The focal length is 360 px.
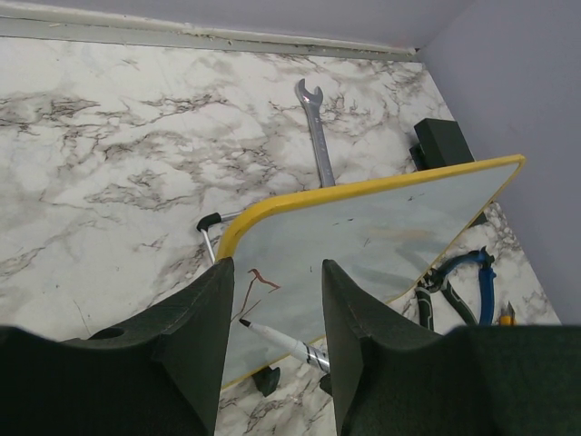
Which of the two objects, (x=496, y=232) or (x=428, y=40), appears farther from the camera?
(x=428, y=40)

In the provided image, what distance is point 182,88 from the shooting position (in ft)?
1.303

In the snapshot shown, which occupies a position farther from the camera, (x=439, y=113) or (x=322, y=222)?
(x=439, y=113)

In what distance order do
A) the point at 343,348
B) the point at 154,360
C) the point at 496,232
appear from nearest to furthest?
1. the point at 154,360
2. the point at 343,348
3. the point at 496,232

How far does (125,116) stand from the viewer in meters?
0.349

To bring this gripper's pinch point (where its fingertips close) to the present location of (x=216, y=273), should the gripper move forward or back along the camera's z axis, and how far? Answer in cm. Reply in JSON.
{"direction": "back", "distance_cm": 2.5}

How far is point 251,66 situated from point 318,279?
34.9 cm

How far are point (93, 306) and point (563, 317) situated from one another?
0.829 metres

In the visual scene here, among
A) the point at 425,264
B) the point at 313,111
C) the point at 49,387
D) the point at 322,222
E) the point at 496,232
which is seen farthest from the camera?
the point at 496,232

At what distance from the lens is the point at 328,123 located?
1.683 feet

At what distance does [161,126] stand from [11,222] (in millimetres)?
160

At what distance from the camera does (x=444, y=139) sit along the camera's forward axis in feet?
1.893

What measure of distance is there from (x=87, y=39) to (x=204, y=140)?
15.2 centimetres

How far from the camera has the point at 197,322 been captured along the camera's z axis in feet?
0.303

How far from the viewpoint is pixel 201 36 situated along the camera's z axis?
44.9cm

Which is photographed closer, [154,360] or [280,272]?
[154,360]

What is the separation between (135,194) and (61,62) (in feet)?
0.482

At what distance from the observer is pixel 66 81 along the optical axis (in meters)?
0.330

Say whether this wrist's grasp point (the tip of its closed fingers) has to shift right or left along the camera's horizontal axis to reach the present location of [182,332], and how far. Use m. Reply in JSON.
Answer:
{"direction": "left", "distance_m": 0.018}

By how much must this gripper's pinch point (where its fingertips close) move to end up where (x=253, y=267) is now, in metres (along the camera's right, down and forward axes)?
(-0.012, 0.003, 0.020)

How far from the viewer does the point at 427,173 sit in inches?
8.37

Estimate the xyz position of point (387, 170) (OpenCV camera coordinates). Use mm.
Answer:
(145, -81, 551)

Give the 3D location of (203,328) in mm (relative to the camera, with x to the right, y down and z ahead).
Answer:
(-25, 29, 99)

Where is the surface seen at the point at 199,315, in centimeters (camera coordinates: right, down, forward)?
(-2.5, 2.4, 9.3)

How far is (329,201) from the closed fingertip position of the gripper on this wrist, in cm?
4.1

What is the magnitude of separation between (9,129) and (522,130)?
31.15 inches

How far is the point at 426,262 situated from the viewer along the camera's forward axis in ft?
1.221
